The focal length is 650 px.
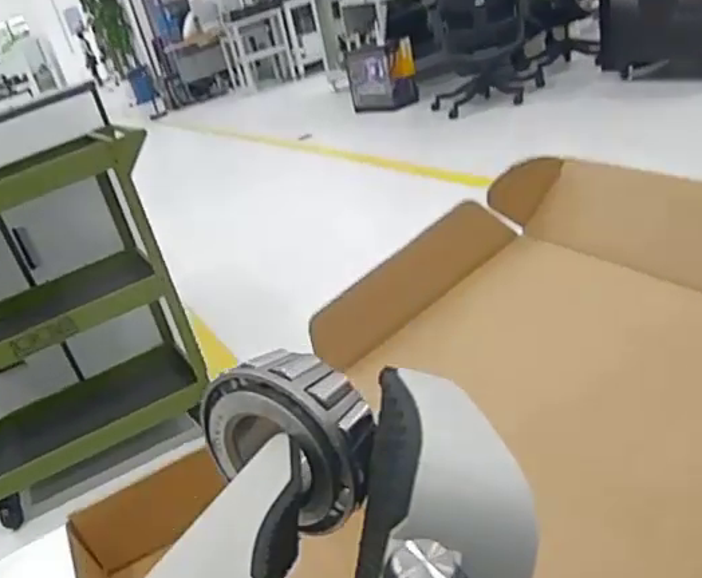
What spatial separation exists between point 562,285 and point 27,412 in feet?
5.44

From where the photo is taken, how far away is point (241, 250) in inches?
107.65

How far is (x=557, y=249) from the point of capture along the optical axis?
484 millimetres

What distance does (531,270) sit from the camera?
1.577 ft

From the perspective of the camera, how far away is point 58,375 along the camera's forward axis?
174.2 cm

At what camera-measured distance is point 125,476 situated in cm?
156.8

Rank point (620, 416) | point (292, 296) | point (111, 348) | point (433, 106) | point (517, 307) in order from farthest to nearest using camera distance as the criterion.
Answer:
point (433, 106) > point (292, 296) > point (111, 348) > point (517, 307) > point (620, 416)

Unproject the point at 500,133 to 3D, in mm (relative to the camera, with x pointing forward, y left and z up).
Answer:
(3207, -678, 710)

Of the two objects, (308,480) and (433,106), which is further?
(433,106)

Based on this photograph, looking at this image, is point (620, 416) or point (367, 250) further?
point (367, 250)

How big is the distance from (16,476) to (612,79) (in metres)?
3.37

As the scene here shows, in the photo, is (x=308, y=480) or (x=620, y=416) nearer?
(x=308, y=480)

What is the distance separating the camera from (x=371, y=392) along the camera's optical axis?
452 millimetres

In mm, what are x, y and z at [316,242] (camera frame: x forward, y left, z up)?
(2586, 144, 177)

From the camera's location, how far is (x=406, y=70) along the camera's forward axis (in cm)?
406.1

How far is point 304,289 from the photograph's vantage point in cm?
224.4

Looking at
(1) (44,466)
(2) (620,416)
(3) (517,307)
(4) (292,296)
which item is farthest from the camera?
(4) (292,296)

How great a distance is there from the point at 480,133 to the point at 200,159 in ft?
6.29

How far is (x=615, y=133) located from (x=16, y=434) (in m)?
2.52

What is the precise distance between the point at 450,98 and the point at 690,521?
3.64 m

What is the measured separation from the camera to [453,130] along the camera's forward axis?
136.23 inches

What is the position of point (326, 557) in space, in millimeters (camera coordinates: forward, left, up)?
(417, 18, -182)

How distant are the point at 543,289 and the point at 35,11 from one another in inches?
248.01
